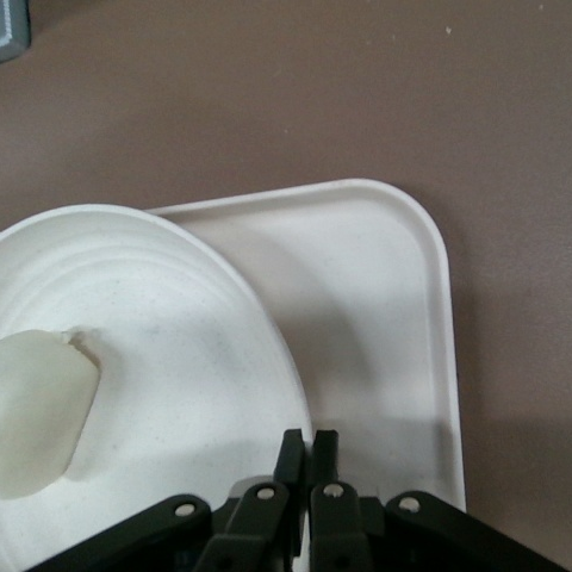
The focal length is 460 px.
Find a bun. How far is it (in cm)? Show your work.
Pixel: (30, 411)
Edges: (28, 330), (28, 496)
Apparent size = 496 - 330 = 166 px
Physical size ~ 6.0 cm
Distance from the camera = focal length * physical size / apparent size = 460 * 6.0 / 166 = 16.6 cm
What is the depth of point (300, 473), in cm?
13.4
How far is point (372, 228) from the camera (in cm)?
16.8
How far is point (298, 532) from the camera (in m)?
0.128
